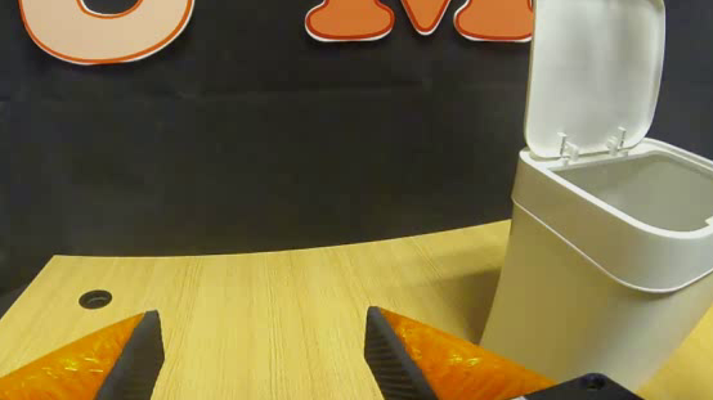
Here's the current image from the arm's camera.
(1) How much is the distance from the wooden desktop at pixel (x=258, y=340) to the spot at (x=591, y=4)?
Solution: I'd say 585 mm.
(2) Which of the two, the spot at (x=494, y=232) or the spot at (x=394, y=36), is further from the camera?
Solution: The spot at (x=494, y=232) is deeper.
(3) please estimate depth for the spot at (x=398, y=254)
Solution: That's 693 mm.
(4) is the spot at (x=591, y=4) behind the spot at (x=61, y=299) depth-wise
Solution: no
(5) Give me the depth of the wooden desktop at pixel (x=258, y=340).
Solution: About 524 mm.
